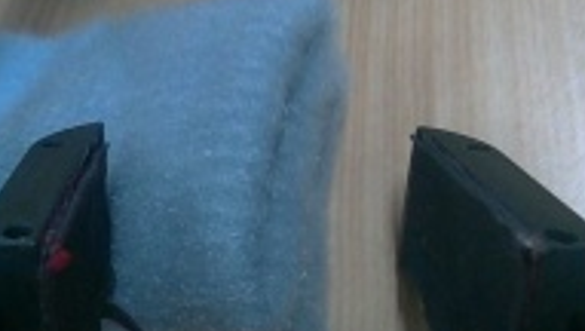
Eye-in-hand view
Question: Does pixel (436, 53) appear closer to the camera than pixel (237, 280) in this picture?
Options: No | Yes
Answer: No

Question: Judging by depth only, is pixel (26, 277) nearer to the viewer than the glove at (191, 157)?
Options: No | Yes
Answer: Yes

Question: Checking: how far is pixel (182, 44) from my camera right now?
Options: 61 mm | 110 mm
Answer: 110 mm

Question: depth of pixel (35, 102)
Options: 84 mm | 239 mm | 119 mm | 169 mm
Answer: 119 mm

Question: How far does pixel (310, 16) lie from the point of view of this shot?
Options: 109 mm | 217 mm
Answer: 109 mm

